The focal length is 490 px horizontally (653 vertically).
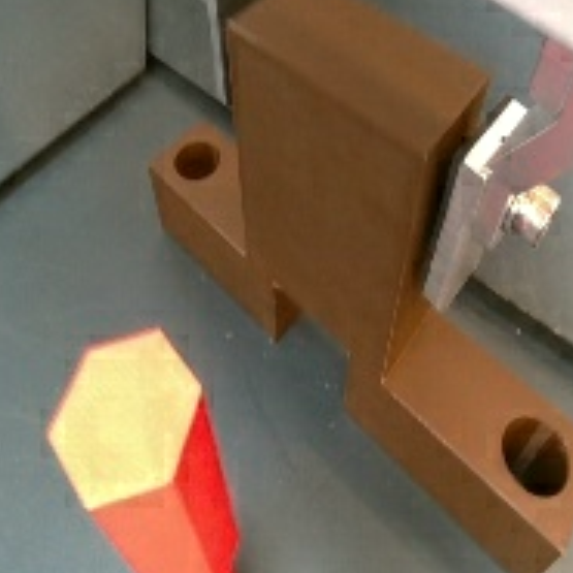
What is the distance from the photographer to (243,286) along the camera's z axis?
19.4cm

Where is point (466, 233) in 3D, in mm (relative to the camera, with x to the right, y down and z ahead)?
(44, -10, 116)

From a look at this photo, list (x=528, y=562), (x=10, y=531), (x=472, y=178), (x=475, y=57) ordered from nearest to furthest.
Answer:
(x=472, y=178)
(x=528, y=562)
(x=10, y=531)
(x=475, y=57)

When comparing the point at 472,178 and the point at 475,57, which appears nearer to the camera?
the point at 472,178

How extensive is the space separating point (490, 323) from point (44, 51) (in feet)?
0.774

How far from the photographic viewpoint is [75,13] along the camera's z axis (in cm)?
25.5

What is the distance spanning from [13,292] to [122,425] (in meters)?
0.169

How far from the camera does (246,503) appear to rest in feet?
0.552

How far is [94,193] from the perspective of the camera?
0.787ft

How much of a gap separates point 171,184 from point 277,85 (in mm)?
89

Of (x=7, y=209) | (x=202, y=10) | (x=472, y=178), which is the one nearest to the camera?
(x=472, y=178)

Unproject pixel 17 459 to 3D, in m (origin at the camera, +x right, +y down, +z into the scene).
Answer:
(-0.096, 0.046, 0.177)

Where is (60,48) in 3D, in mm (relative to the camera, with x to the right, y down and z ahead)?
(-117, -93, 250)

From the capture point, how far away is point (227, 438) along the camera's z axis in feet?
0.589

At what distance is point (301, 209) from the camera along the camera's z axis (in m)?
0.139

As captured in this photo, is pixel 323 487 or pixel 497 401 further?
pixel 323 487

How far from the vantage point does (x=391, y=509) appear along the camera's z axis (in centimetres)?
16.6

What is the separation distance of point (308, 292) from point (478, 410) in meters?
0.060

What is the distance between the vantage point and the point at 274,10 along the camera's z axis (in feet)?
0.413

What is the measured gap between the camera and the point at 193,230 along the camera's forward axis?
203mm

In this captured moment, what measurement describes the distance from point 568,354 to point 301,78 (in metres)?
0.146

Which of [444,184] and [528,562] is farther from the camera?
[528,562]

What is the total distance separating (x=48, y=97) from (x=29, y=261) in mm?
69
